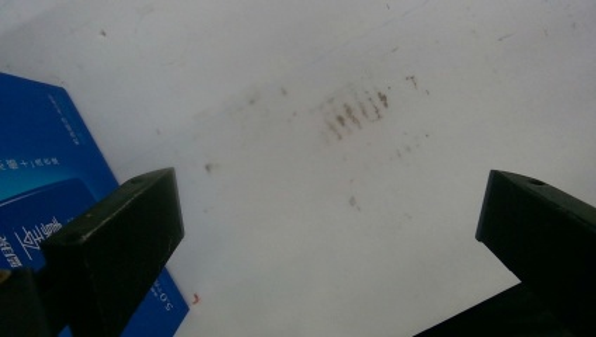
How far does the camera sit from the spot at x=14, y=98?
22.0 cm.
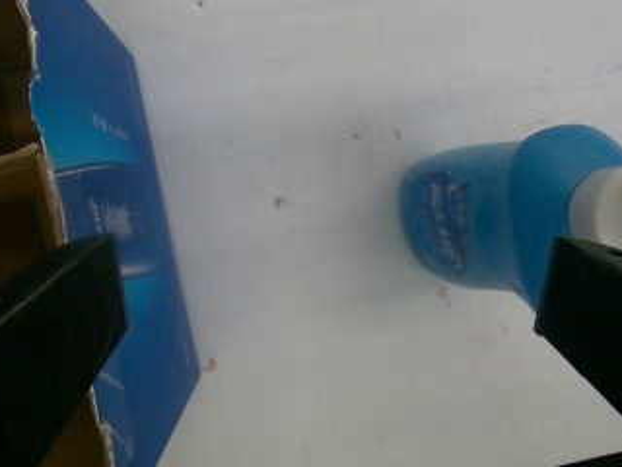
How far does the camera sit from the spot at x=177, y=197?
31.2 cm.
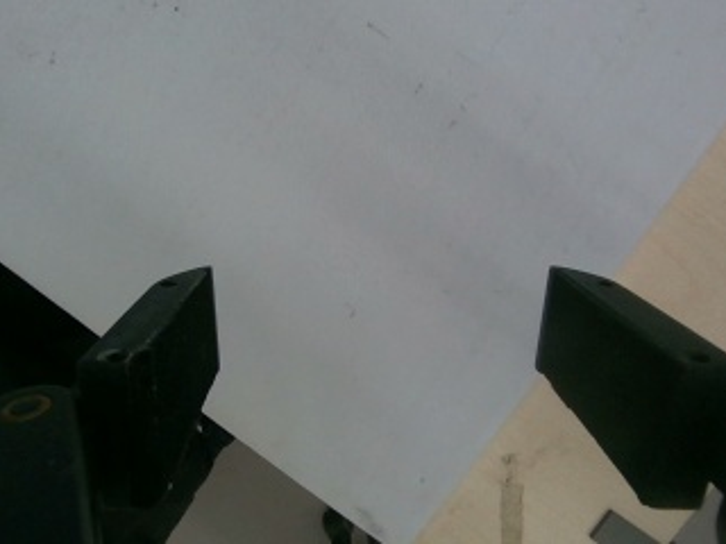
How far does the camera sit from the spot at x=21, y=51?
28.6 cm.
